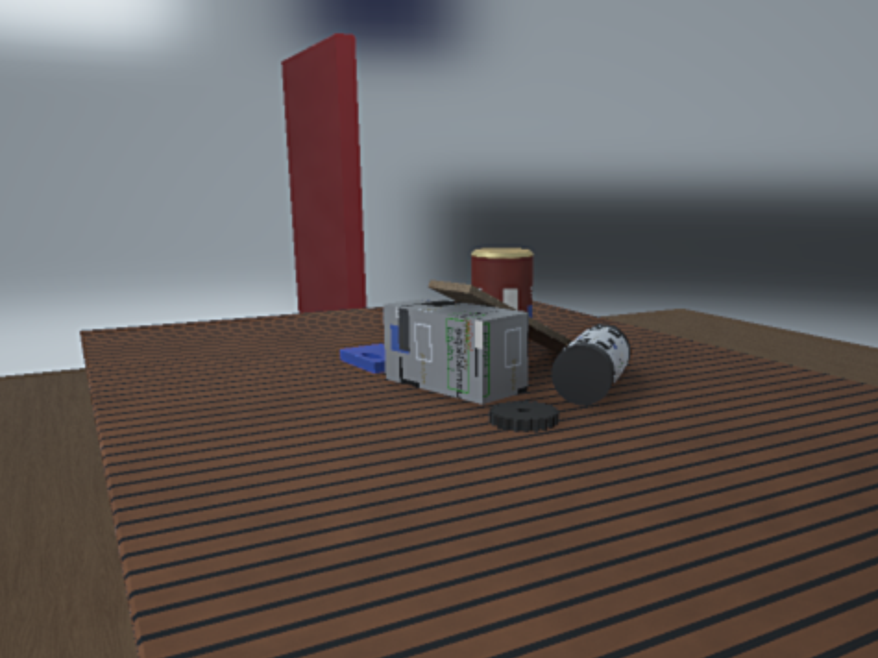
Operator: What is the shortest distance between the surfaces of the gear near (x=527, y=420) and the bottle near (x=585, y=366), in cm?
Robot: 3.4 cm
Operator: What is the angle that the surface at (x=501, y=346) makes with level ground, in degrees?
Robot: 90°
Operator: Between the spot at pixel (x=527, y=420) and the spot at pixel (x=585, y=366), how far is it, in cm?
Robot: 9.5 cm
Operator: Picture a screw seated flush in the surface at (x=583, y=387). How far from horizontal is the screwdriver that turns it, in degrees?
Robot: 0°
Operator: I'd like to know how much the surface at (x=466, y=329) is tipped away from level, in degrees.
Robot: 89°
